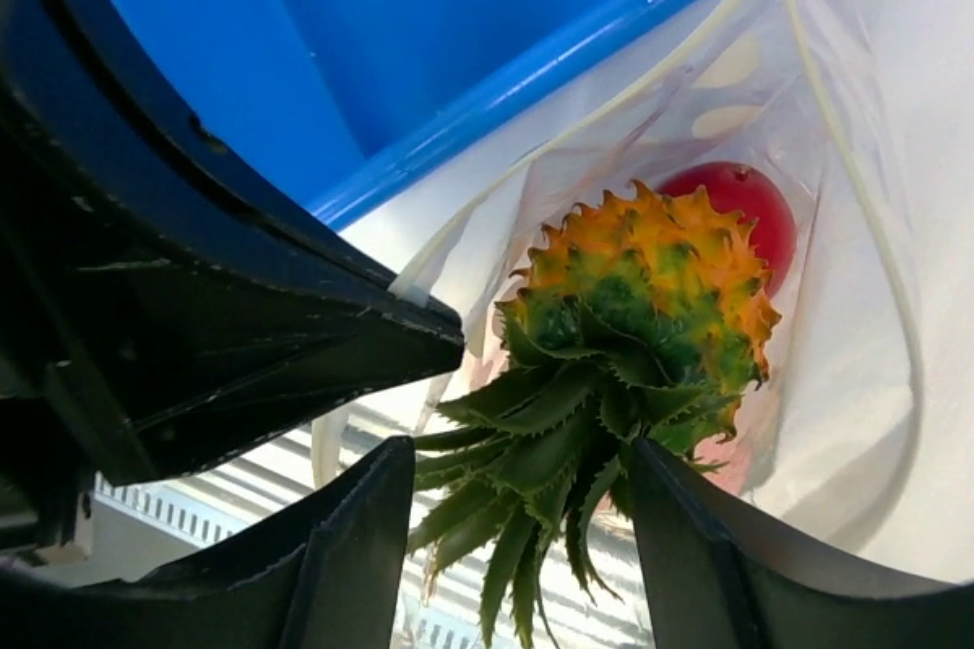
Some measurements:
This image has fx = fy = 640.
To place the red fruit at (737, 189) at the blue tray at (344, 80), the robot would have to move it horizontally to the left in the image.
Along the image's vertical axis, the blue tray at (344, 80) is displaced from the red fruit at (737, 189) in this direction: up.
